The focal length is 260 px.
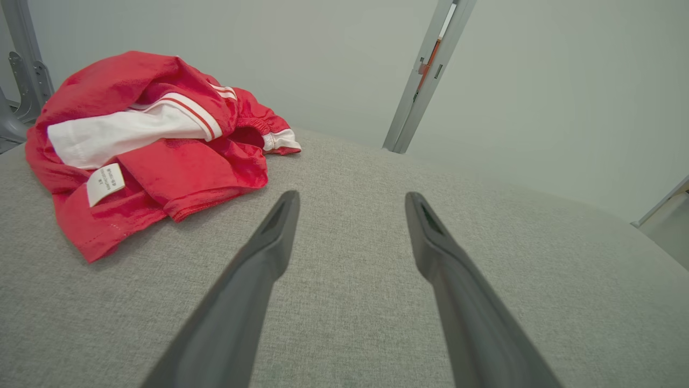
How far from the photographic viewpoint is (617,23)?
585 mm

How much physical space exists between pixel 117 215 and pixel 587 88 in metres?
0.989

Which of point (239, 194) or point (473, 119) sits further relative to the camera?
point (473, 119)

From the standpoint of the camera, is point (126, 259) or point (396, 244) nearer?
point (126, 259)

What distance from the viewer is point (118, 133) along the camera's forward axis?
0.731ft

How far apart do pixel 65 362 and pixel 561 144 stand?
3.428 ft

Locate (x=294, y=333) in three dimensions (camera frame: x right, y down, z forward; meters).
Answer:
(-0.036, 0.105, 0.180)

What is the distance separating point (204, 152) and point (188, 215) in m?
0.065

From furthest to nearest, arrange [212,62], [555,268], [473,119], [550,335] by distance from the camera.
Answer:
1. [473,119]
2. [212,62]
3. [555,268]
4. [550,335]

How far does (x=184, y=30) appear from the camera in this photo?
620 millimetres

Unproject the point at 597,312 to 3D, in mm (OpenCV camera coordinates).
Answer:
(275, 141, 272)

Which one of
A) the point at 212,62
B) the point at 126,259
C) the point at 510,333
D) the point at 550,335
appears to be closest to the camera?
the point at 510,333

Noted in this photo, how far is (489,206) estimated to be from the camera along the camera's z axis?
0.389 m

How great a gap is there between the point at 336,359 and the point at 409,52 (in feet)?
2.172

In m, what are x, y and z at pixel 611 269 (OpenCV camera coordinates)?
(0.372, 0.120, 0.349)

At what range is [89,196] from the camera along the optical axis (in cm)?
19.9

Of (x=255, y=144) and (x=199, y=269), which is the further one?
(x=255, y=144)

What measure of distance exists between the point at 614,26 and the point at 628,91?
19.8cm

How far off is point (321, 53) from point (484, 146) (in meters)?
0.536

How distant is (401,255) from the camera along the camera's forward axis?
259 millimetres

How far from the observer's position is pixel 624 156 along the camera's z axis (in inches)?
30.67

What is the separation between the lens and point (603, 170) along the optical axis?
0.809m

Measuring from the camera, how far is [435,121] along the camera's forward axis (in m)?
0.739
